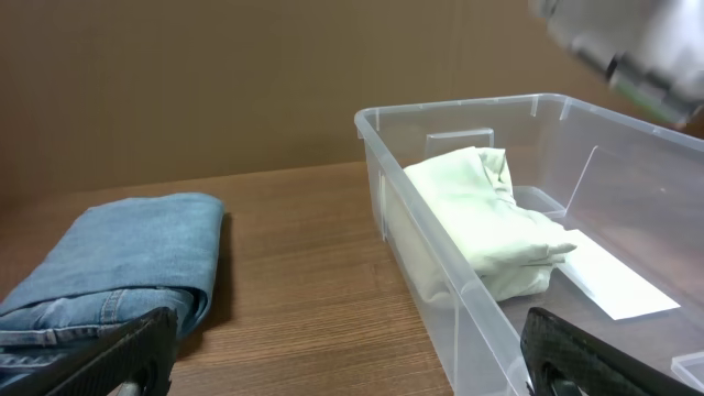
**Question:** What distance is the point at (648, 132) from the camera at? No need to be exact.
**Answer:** 34 centimetres.

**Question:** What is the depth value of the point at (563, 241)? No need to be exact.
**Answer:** 29 centimetres.

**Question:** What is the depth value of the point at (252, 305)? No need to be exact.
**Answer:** 34 centimetres.

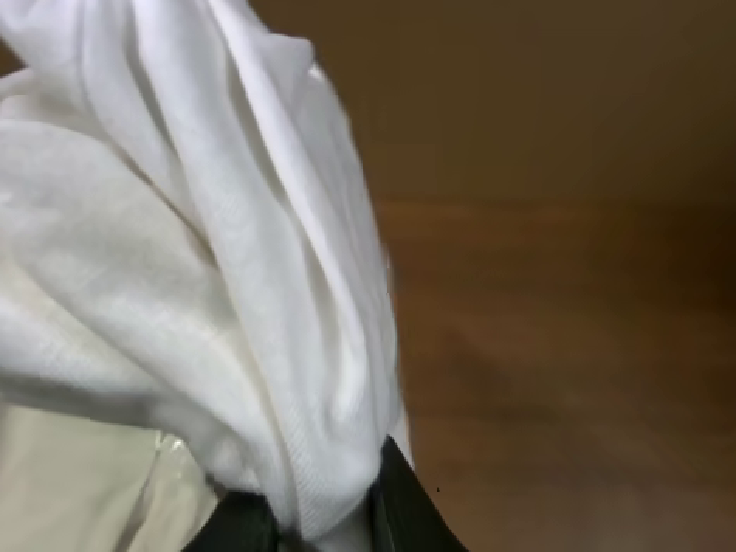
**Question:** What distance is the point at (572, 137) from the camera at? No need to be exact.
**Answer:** 48 centimetres.

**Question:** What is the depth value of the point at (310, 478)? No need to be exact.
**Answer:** 7 centimetres.

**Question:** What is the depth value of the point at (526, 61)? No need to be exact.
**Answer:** 41 centimetres.

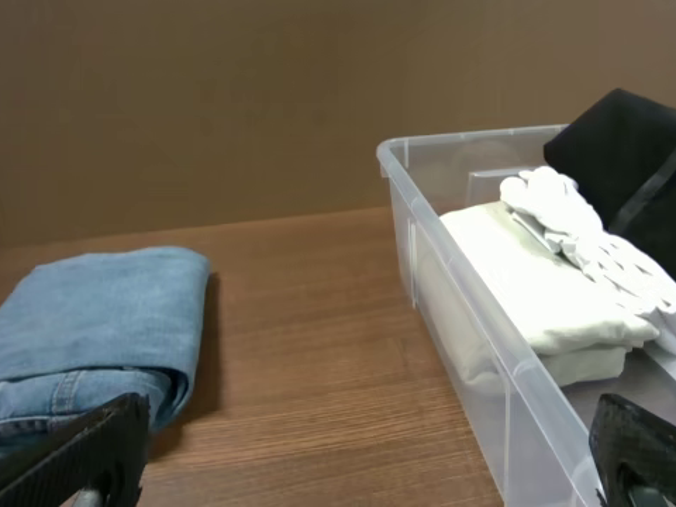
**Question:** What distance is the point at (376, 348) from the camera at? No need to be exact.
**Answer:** 38 centimetres.

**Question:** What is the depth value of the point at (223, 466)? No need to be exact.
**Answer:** 29 centimetres.

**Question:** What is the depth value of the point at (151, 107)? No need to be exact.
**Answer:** 55 centimetres.

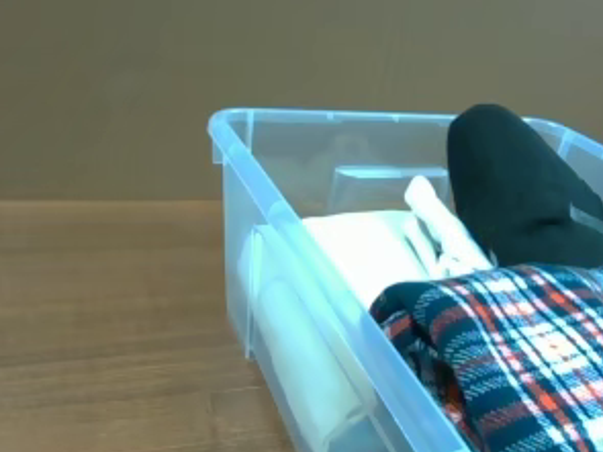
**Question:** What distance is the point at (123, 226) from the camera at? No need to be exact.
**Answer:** 56 centimetres.

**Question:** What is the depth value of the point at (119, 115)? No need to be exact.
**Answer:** 58 centimetres.

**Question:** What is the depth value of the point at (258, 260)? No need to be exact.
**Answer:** 36 centimetres.

